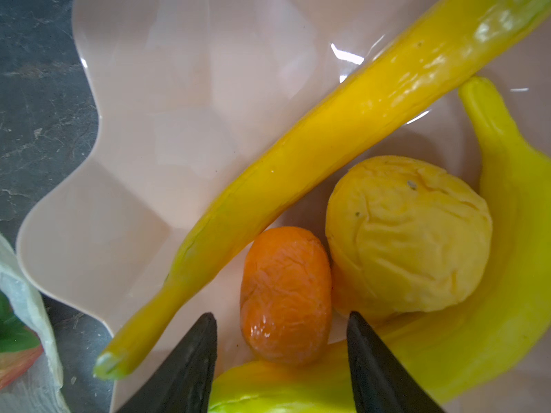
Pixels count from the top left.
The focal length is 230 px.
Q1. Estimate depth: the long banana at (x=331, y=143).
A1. 10.2 centimeters

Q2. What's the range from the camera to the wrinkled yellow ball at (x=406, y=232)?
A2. 8.1 centimeters

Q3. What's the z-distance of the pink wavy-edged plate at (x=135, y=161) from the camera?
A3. 11.3 centimeters

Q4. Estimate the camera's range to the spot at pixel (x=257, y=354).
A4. 10.1 centimeters

